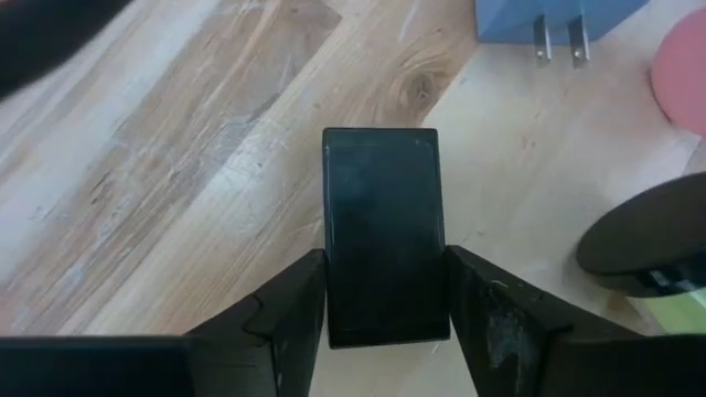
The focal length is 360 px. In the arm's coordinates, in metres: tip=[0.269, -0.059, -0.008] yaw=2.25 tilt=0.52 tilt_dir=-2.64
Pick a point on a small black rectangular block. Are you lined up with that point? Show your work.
Small black rectangular block: at (384, 210)
Where the gripper would land: (388, 264)
Error right in the picture ≈ -0.003 m
Error up in the picture ≈ 0.015 m
Picture right, in the arm's axes = (cos(yaw), sin(yaw)) = (cos(2.25), sin(2.25)) = (-0.628, 0.778)
Picture up, in the arm's axes = (-sin(yaw), cos(yaw)) = (-0.778, -0.628)
Move = error right · picture right + error up · picture up = -0.003 · (-0.628, 0.778) + 0.015 · (-0.778, -0.628) = (-0.010, -0.012) m
Target = tip + move = (0.269, -0.059) + (-0.010, -0.012) = (0.259, -0.071) m
Length of the move = √((-0.010)² + (-0.012)²) = 0.016 m
Lined up (within 0.02 m)? 0.016 < 0.02, so yes
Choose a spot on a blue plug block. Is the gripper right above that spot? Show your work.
Blue plug block: at (552, 17)
Where the gripper would land: (388, 264)
Error right in the picture ≈ 0.052 m
Error up in the picture ≈ 0.077 m
Picture right, in the arm's axes = (cos(yaw), sin(yaw)) = (cos(2.25), sin(2.25)) = (-0.628, 0.778)
Picture up, in the arm's axes = (-sin(yaw), cos(yaw)) = (-0.778, -0.628)
Move = error right · picture right + error up · picture up = 0.052 · (-0.628, 0.778) + 0.077 · (-0.778, -0.628) = (-0.093, -0.008) m
Target = tip + move = (0.269, -0.059) + (-0.093, -0.008) = (0.176, -0.067) m
Length of the move = √((-0.093)² + (-0.008)²) = 0.093 m
Lined up (within 0.02 m)? 0.093 ≥ 0.02, so no
